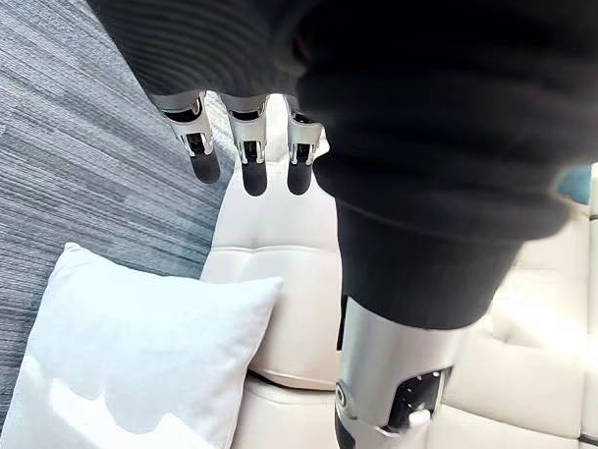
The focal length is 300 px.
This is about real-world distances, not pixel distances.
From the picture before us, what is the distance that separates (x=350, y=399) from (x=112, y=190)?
0.606 m

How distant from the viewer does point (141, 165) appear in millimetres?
600

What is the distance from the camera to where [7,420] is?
1.470ft

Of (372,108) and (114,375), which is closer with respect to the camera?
(372,108)

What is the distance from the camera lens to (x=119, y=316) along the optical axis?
0.431 m

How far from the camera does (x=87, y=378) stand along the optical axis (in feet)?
1.339

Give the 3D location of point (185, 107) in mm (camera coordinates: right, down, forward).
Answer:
(-41, -42, 111)

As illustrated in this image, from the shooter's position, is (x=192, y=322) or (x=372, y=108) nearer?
(x=372, y=108)

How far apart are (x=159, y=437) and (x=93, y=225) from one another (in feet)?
1.210

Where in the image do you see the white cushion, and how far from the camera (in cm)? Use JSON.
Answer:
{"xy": [128, 369], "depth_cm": 39.2}

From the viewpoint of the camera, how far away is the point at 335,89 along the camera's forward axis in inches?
2.58

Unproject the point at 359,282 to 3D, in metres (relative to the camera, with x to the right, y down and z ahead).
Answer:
(0.016, 0.015, 0.076)

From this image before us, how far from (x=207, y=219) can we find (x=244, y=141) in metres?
0.565

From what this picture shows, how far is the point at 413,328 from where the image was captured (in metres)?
0.072

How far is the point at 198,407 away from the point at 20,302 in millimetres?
341

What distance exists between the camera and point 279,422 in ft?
1.277

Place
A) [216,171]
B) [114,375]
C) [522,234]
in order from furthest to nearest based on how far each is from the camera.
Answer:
[114,375] → [216,171] → [522,234]

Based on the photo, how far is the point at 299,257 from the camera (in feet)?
1.600
